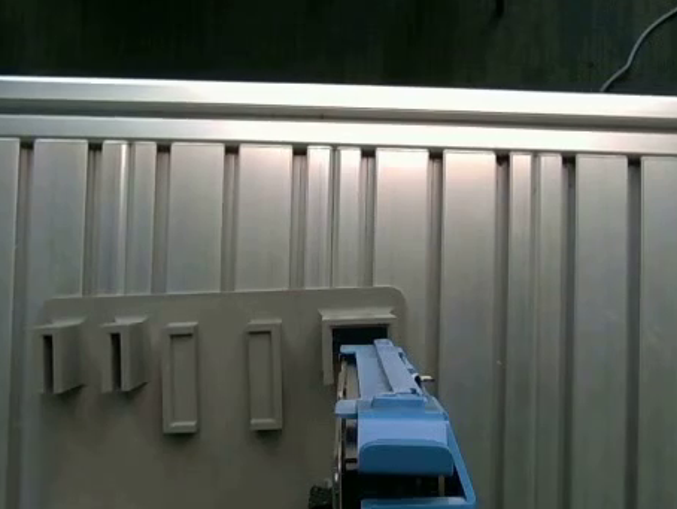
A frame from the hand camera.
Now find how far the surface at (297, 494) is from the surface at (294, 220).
Around 15.5 cm.
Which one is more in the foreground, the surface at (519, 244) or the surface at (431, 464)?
The surface at (431, 464).
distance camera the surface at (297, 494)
Around 33.0 cm.
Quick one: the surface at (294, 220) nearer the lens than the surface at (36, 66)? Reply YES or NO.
YES.
